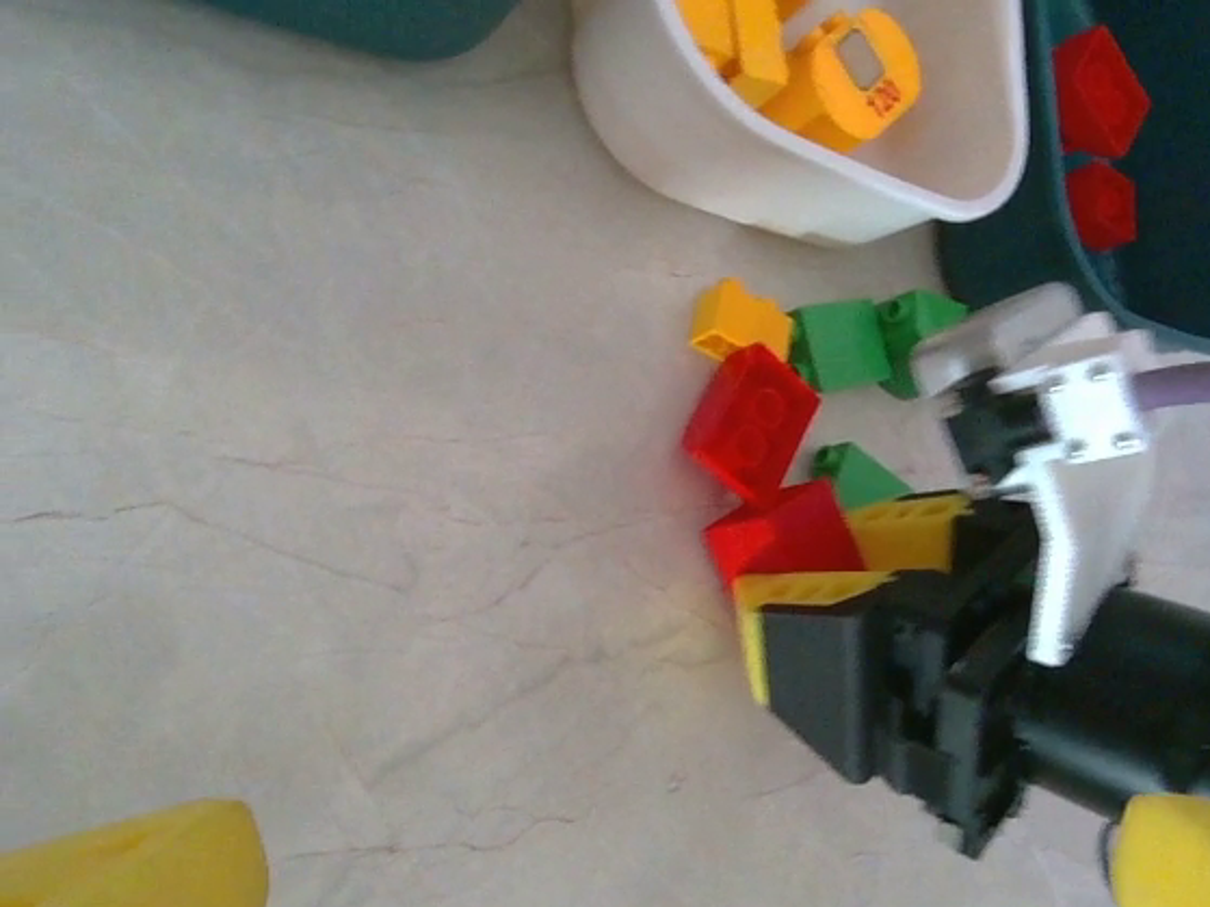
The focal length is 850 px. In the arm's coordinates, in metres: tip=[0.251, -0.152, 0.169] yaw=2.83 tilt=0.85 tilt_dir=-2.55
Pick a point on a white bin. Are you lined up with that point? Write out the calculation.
White bin: at (661, 109)
Where the gripper would land, going straight down: (337, 750)
Offset right in the picture ≈ 0.064 m
Offset up in the picture ≈ 0.178 m
Picture right, in the arm's axes = (cos(yaw), sin(yaw)) = (cos(2.83), sin(2.83)) = (-0.952, 0.307)
Picture up, in the arm's axes = (-sin(yaw), cos(yaw)) = (-0.307, -0.952)
Move = offset right * picture right + offset up * picture up = 0.064 * (-0.952, 0.307) + 0.178 * (-0.307, -0.952) = (-0.116, -0.150) m
Target = tip + move = (0.251, -0.152) + (-0.116, -0.150) = (0.135, -0.302) m
Length of the move = sqrt((-0.116)^2 + (-0.150)^2) = 0.190 m
Lined up (within 0.02 m)? 0.190 >= 0.02, so no
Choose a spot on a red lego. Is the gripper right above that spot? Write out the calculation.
Red lego: at (752, 416)
Where the gripper would land, going straight down: (337, 750)
Offset right in the picture ≈ 0.115 m
Offset up in the picture ≈ 0.101 m
Picture right, in the arm's axes = (cos(yaw), sin(yaw)) = (cos(2.83), sin(2.83)) = (-0.952, 0.307)
Picture up, in the arm's axes = (-sin(yaw), cos(yaw)) = (-0.307, -0.952)
Move = offset right * picture right + offset up * picture up = 0.115 * (-0.952, 0.307) + 0.101 * (-0.307, -0.952) = (-0.140, -0.061) m
Target = tip + move = (0.251, -0.152) + (-0.140, -0.061) = (0.111, -0.213) m
Length of the move = sqrt((-0.140)^2 + (-0.061)^2) = 0.153 m
Lined up (within 0.02 m)? 0.153 >= 0.02, so no
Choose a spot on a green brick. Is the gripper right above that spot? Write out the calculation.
Green brick: at (862, 481)
Where the gripper would land, going straight down: (337, 750)
Offset right in the picture ≈ 0.171 m
Offset up in the picture ≈ 0.088 m
Picture right, in the arm's axes = (cos(yaw), sin(yaw)) = (cos(2.83), sin(2.83)) = (-0.952, 0.307)
Picture up, in the arm's axes = (-sin(yaw), cos(yaw)) = (-0.307, -0.952)
Move = offset right * picture right + offset up * picture up = 0.171 * (-0.952, 0.307) + 0.088 * (-0.307, -0.952) = (-0.190, -0.031) m
Target = tip + move = (0.251, -0.152) + (-0.190, -0.031) = (0.061, -0.183) m
Length of the move = sqrt((-0.190)^2 + (-0.031)^2) = 0.193 m
Lined up (within 0.02 m)? 0.193 >= 0.02, so no
